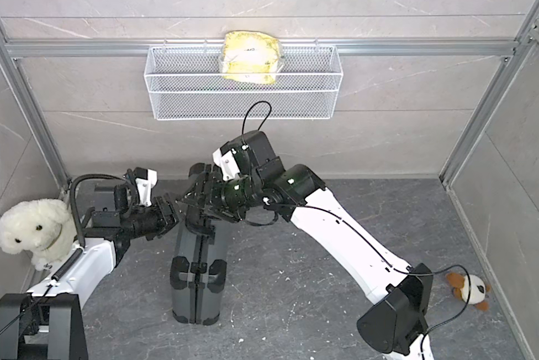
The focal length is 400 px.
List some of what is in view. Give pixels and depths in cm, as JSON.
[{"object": "white wire mesh basket", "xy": [180, 82], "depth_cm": 91.8}, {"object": "yellow cloth bundle", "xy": [249, 56], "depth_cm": 87.1}]
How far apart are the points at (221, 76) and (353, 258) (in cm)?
54.3
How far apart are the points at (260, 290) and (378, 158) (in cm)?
55.7
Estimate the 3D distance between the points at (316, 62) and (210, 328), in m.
0.670
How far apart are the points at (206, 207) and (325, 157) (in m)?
0.597
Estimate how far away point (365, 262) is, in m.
0.569
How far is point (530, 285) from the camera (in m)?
0.954
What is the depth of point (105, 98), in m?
1.058
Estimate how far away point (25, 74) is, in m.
1.008
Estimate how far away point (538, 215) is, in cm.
92.4
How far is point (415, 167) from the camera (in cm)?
125.3
